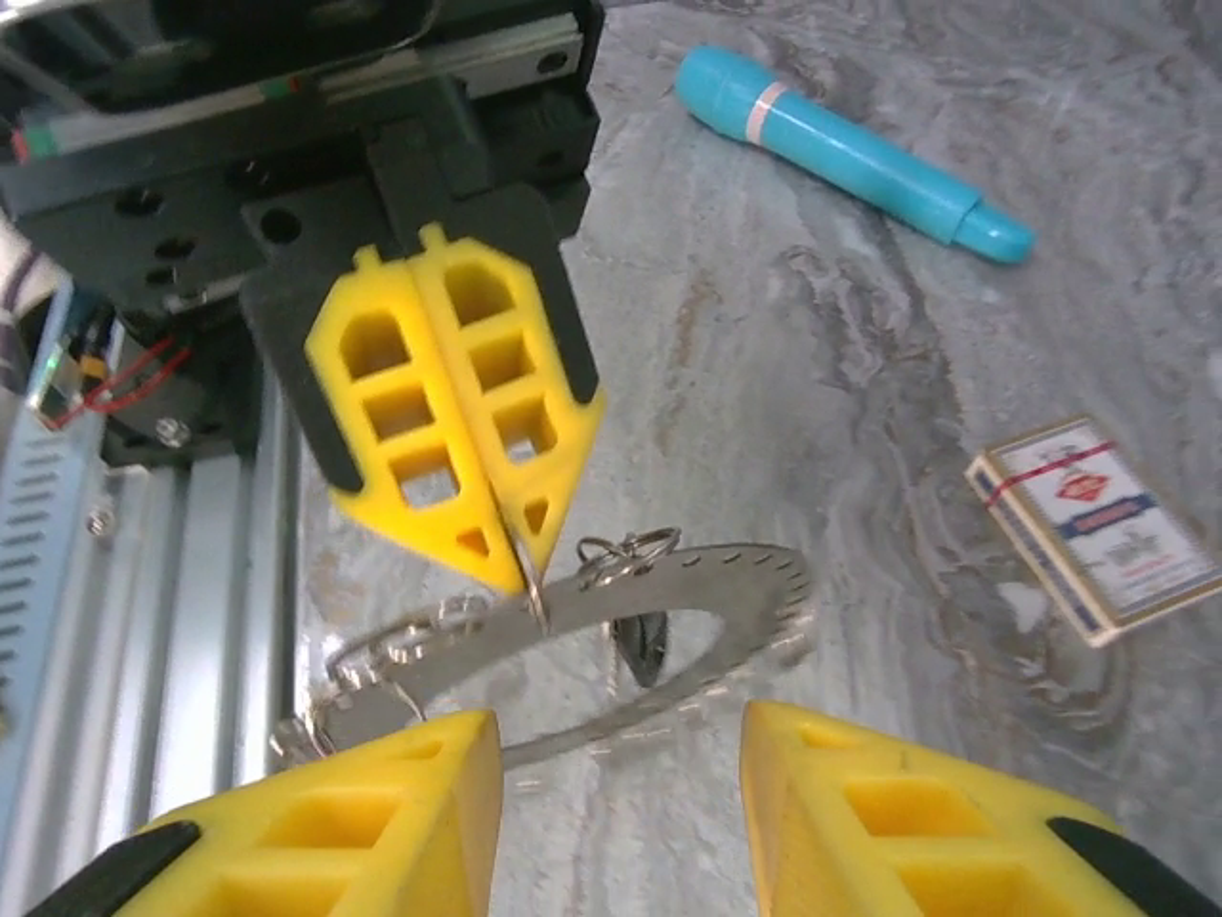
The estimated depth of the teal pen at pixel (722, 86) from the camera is 18 in.
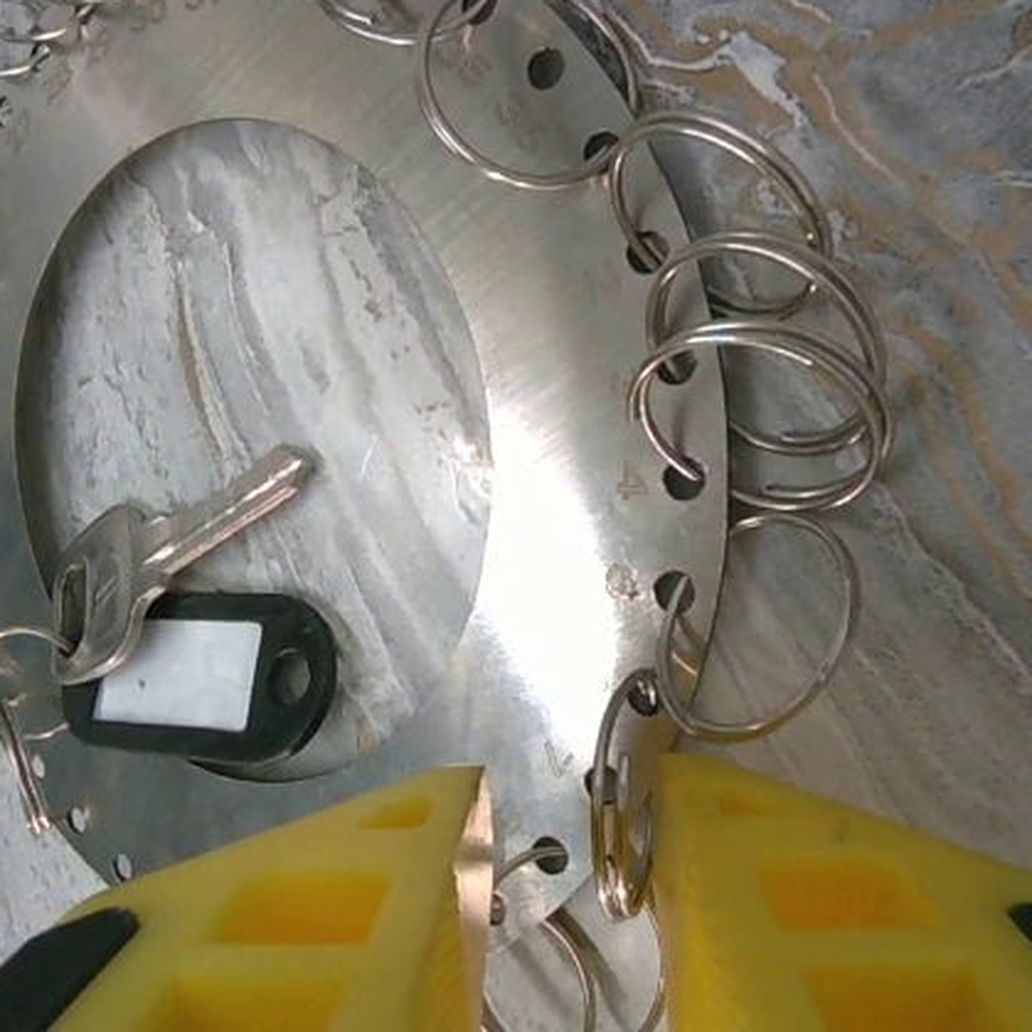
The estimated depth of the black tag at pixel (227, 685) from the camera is 5 in.
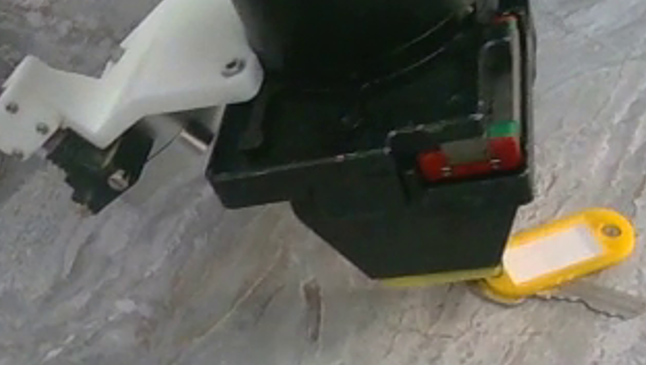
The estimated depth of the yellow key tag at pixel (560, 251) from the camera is 10 in.
